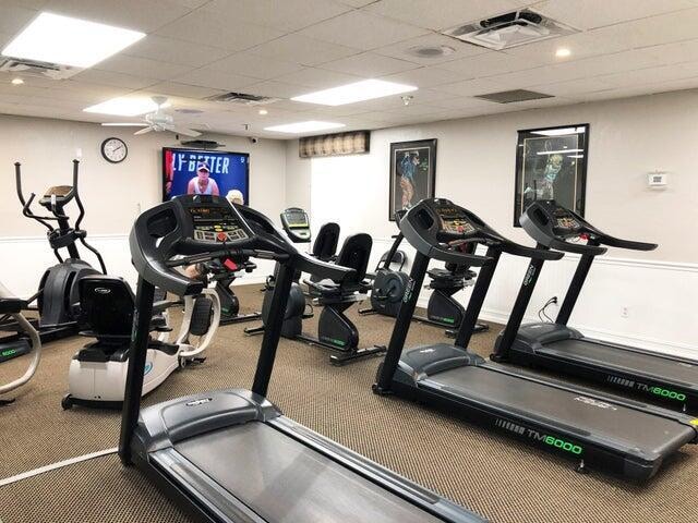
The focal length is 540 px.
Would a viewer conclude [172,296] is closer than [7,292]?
No

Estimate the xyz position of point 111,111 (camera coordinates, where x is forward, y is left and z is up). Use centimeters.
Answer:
(650, 287, 181)

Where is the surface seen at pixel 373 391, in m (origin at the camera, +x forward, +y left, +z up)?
(4.16, -0.19, -1.01)

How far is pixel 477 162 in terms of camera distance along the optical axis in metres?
6.84

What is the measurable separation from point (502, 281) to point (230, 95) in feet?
12.8

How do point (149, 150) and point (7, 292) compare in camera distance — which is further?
point (149, 150)

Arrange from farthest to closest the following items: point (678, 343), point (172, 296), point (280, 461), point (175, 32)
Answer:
1. point (172, 296)
2. point (678, 343)
3. point (175, 32)
4. point (280, 461)

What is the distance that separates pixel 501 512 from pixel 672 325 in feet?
12.0

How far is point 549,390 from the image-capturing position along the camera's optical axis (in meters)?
3.77

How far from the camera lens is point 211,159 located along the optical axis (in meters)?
8.77

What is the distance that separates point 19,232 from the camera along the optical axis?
7141 mm

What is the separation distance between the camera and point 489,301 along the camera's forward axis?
6.87 meters

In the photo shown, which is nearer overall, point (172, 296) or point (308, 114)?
point (308, 114)

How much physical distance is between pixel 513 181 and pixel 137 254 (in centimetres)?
507

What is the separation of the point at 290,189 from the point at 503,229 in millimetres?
4427

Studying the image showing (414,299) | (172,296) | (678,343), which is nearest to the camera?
(414,299)

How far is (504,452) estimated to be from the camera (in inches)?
128

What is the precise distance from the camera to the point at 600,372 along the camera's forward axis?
14.1ft

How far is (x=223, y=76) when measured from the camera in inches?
181

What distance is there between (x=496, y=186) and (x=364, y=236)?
245 centimetres

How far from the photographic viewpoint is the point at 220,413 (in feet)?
9.77

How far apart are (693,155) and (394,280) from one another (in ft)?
10.6

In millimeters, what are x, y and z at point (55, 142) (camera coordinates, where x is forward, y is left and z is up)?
(7316, 4004, 1627)
